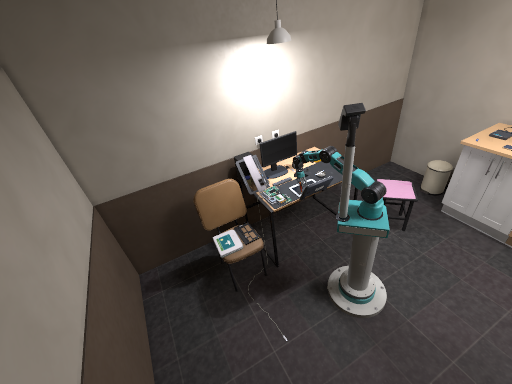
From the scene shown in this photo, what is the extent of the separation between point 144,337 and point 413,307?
7.225 feet

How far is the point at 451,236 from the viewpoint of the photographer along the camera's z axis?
8.341 feet

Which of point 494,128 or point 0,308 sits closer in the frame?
point 0,308

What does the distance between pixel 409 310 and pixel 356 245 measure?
31.51 inches

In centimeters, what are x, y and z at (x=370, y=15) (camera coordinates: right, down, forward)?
(114.4, -176.3, 247.2)

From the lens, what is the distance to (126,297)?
1.97 metres

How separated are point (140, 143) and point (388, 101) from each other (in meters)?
3.00

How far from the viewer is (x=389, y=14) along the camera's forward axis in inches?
101.19

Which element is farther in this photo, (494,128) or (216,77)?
(494,128)

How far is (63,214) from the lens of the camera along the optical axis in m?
1.50

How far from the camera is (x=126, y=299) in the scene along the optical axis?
6.391 ft

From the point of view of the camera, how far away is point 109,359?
1.31 m

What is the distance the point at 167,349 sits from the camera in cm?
199.7

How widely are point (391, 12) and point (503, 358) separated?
3.13 m

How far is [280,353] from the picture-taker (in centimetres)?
187.2

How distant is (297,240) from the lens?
2.76 m

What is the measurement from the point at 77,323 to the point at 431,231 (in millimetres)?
3082

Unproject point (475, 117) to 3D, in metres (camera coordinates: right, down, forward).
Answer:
(2.361, -0.801, 2.662)

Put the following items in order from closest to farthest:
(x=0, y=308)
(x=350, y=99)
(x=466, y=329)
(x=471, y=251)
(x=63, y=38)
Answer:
(x=0, y=308), (x=63, y=38), (x=466, y=329), (x=471, y=251), (x=350, y=99)

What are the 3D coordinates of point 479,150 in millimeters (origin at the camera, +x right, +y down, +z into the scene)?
(2025, -376, 2242)

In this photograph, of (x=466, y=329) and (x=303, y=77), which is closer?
(x=466, y=329)

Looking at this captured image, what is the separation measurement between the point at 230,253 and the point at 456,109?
2.96 m

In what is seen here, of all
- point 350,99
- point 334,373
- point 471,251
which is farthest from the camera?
point 350,99
